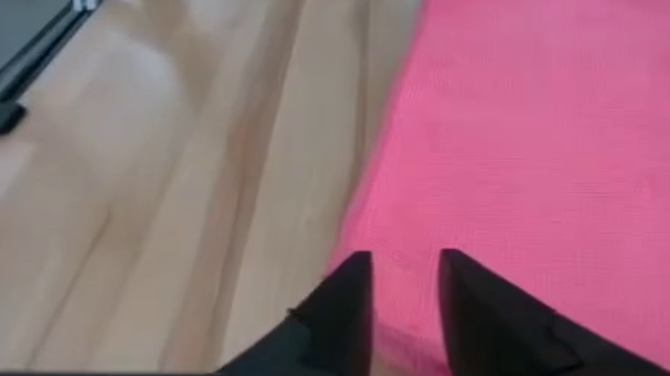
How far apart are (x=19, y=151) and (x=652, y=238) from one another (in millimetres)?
309

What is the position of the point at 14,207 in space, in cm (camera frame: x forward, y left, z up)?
(24.9, 15.7, -1.0)

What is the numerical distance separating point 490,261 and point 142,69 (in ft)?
0.859

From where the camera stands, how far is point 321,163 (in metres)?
0.229

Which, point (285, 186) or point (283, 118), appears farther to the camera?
point (283, 118)

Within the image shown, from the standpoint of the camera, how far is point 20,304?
20.4 centimetres

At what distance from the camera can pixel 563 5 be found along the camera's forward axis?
258 mm

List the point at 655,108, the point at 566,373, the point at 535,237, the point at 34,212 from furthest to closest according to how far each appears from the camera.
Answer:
1. the point at 34,212
2. the point at 655,108
3. the point at 535,237
4. the point at 566,373

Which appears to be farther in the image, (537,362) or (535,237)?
(535,237)

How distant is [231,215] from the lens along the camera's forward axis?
217 mm

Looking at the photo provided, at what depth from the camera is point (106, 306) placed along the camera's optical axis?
0.641ft

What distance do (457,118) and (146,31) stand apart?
260mm

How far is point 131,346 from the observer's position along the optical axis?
180 millimetres

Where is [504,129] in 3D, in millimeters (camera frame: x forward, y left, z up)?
(201, -69, 24)

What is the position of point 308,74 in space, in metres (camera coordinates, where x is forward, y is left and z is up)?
(0.286, 0.015, 0.065)

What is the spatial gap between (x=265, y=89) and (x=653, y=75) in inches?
7.55

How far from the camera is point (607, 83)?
0.685ft

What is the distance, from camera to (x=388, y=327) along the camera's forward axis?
0.491ft

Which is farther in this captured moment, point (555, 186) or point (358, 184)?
point (358, 184)

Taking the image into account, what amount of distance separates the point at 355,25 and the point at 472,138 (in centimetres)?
15.0

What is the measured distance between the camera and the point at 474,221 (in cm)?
17.2

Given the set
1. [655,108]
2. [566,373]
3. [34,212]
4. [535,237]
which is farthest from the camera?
[34,212]

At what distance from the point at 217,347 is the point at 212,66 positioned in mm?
195
